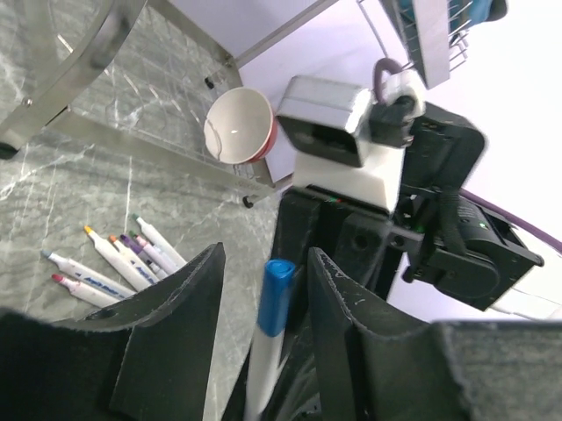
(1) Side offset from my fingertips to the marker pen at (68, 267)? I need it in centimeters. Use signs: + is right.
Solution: -17.1
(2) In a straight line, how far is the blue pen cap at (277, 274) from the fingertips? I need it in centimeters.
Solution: 2.0
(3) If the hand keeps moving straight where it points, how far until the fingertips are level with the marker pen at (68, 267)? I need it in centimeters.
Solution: 6.3
